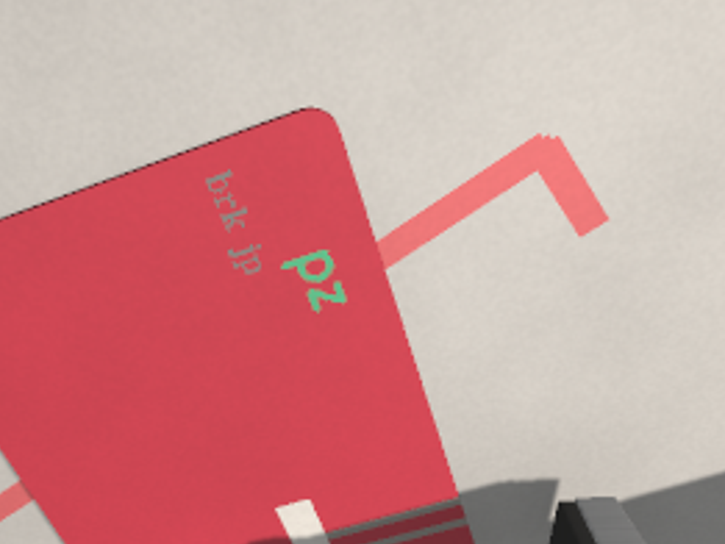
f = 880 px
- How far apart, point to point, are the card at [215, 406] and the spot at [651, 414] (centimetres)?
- ~6 cm
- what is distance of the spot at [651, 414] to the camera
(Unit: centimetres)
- ~12 cm
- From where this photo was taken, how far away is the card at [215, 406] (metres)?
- ~0.11 m
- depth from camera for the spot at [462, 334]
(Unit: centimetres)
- ~11 cm
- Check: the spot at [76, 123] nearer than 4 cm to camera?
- no
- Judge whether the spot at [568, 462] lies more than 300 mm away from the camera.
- no
